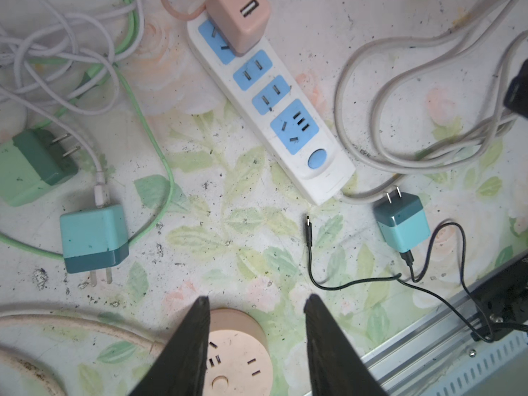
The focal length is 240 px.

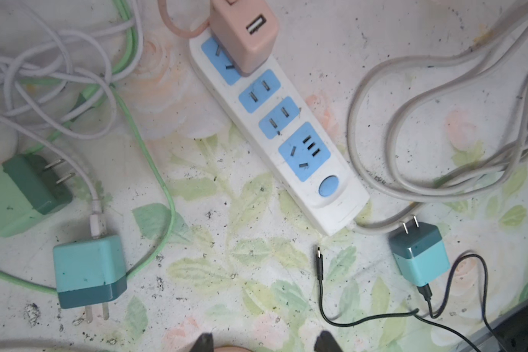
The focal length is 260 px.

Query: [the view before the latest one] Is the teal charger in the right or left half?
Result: Right
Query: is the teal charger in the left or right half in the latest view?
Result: Right
